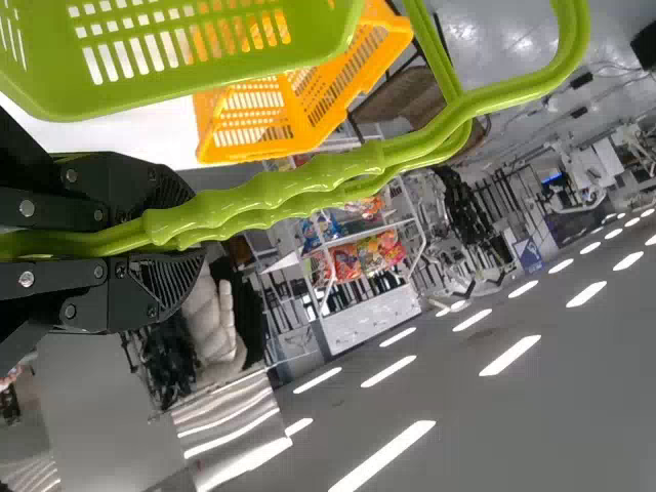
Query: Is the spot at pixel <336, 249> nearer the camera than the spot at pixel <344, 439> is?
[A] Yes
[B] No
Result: A
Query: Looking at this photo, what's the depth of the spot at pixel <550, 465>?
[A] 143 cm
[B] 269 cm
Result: B
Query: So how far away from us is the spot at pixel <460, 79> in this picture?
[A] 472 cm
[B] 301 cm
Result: B
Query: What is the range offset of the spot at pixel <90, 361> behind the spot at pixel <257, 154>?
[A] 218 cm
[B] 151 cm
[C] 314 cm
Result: C
